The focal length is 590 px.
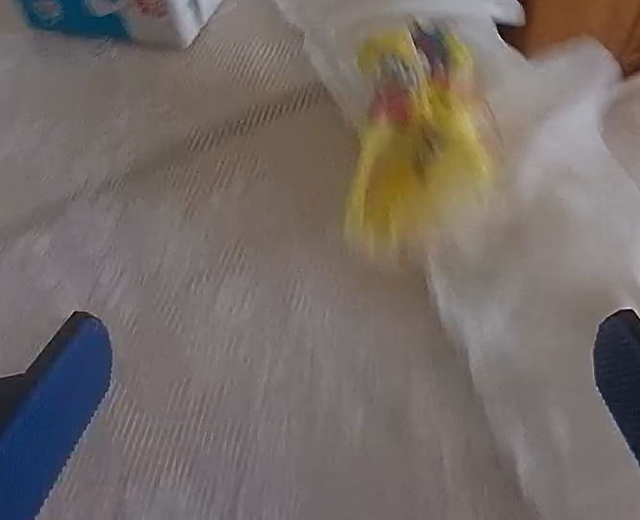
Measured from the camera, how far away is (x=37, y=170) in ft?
0.735

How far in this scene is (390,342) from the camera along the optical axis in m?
0.182

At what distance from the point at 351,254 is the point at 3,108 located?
7.03 inches

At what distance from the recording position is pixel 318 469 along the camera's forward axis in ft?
0.557

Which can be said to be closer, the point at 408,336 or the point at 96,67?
the point at 408,336

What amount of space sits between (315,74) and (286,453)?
0.143 meters

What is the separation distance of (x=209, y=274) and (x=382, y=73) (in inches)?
3.47

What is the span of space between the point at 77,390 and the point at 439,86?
0.440ft

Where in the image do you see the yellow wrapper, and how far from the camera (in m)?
(420,122), 0.170 m

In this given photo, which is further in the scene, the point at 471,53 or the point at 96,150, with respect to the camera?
the point at 96,150

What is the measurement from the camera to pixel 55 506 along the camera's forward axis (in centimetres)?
17.1

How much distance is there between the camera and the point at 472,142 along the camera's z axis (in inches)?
6.68

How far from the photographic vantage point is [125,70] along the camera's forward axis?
0.239 meters

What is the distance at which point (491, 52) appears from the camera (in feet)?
0.633

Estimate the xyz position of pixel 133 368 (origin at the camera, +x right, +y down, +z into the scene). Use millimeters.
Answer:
(-62, 38, 188)

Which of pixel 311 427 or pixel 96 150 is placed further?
pixel 96 150

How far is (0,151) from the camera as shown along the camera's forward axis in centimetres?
23.1

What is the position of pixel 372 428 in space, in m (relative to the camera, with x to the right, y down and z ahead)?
(0.015, 0.051, 0.173)
